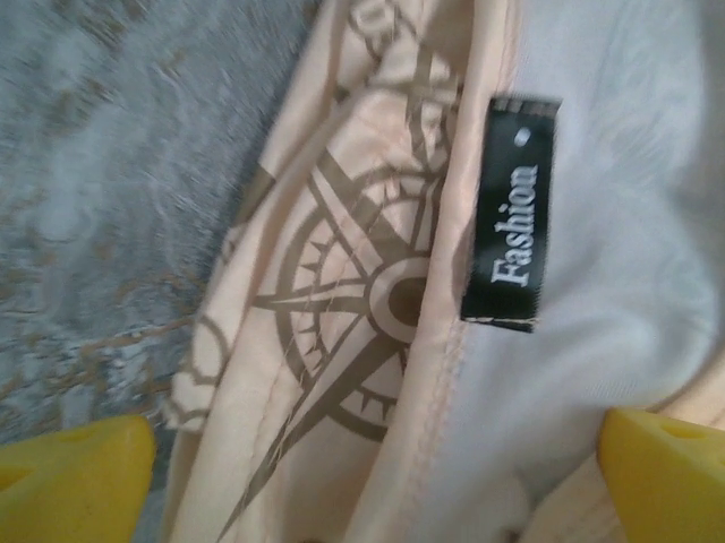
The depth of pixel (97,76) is 11.6 centimetres.
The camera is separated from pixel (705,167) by 9.8 centimetres.
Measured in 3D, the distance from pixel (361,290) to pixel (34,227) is 8.7 centimetres.
